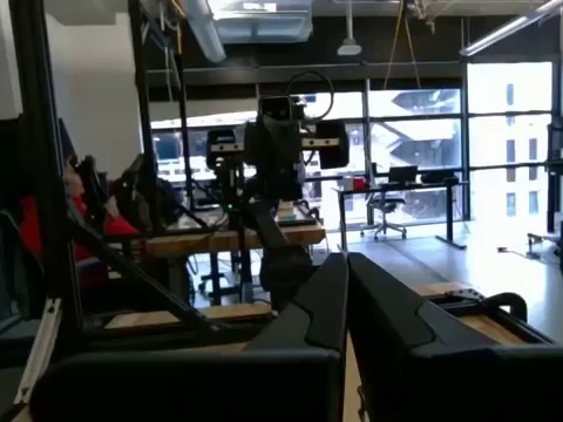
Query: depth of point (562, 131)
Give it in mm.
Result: The camera is 3385 millimetres from point (562, 131).
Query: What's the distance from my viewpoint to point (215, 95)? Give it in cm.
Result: The camera is 424.0 centimetres from point (215, 95).
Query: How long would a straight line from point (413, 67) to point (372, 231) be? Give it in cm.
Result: Estimated: 196.3 centimetres.
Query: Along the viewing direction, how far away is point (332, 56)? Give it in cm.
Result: Somewhere near 422.0 centimetres.
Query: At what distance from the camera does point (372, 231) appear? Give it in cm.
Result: Depth: 441.3 centimetres.
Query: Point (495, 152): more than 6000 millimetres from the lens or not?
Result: no
